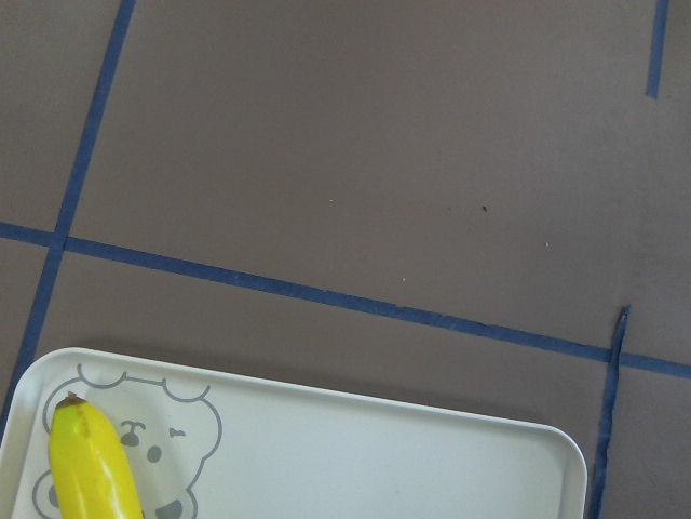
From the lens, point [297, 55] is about 37.0cm away.
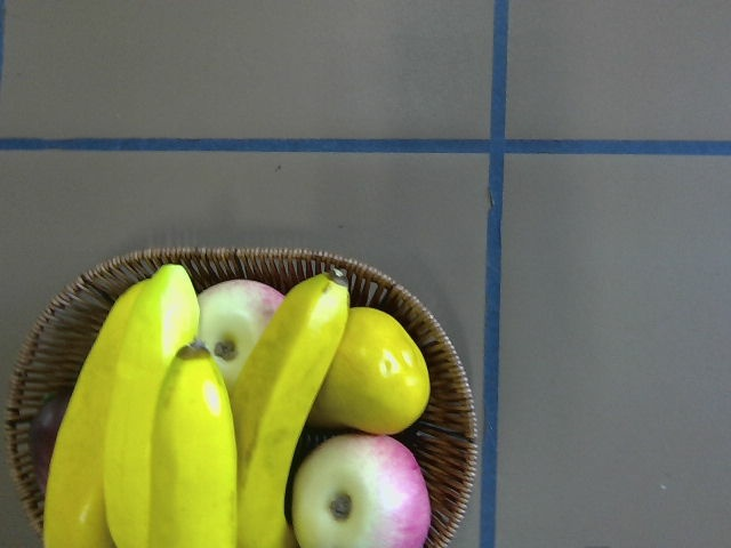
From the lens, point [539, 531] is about 35.3cm away.
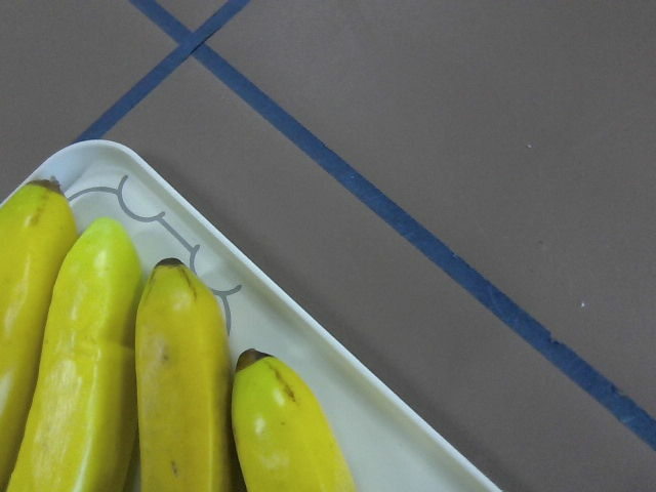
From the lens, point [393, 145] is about 23.3cm away.
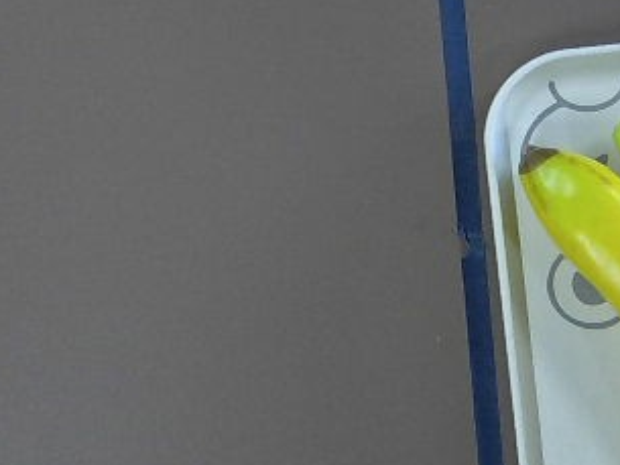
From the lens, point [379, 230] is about 38.0cm away.
